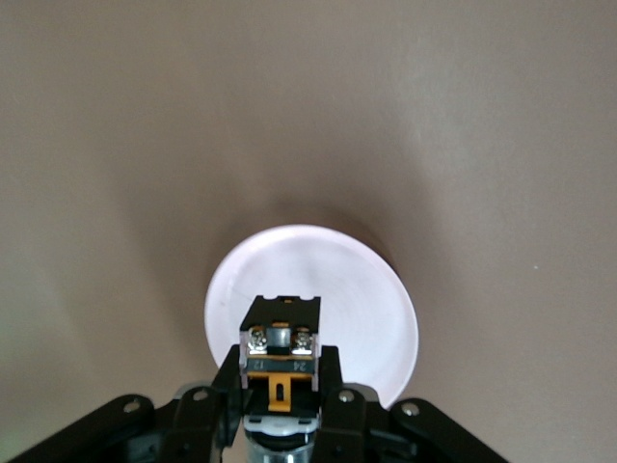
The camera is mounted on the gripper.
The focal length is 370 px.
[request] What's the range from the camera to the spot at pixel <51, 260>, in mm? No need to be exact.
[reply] about 385mm
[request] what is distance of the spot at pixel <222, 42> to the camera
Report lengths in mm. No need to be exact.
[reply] about 301mm
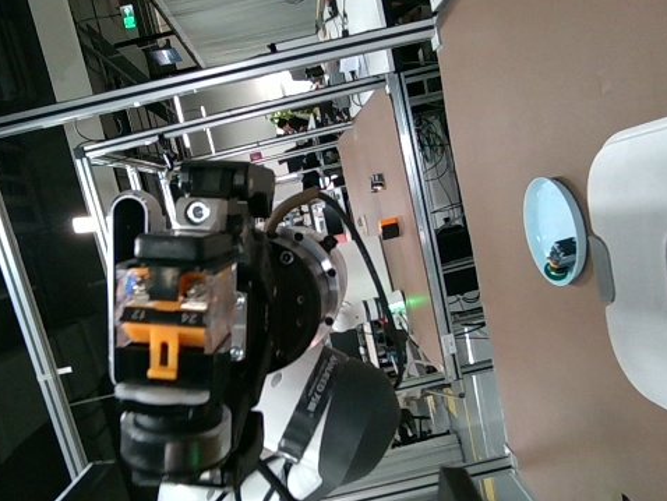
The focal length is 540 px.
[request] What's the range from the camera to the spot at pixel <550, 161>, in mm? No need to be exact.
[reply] about 913mm
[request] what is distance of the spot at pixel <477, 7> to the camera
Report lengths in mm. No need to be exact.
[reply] about 1085mm
